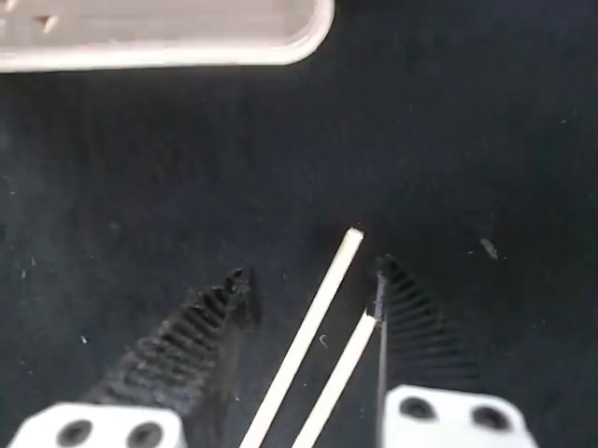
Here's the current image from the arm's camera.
does the surface at 109,342 sit further than 7 cm away from the lens
[A] No [B] Yes
=> [B]
Depth to the surface at 335,144, please.
[A] 14.3 cm [B] 20.5 cm [C] 10.0 cm [D] 6.9 cm
=> [A]
Distance of the surface at 242,428 from camera < 6.5 cm?
[A] No [B] Yes
=> [A]
Determine the distance from the surface at 242,428 to the surface at 334,292.
[A] 4.0 cm [B] 5.9 cm
=> [B]
Is the surface at 35,138 at less than 10 cm from the camera?
[A] No [B] Yes
=> [A]
Depth reading at the surface at 286,67?
[A] 28.2 cm [B] 14.3 cm
=> [B]
The surface at 334,292 closer than 20 cm to the lens?
[A] Yes [B] No
=> [A]
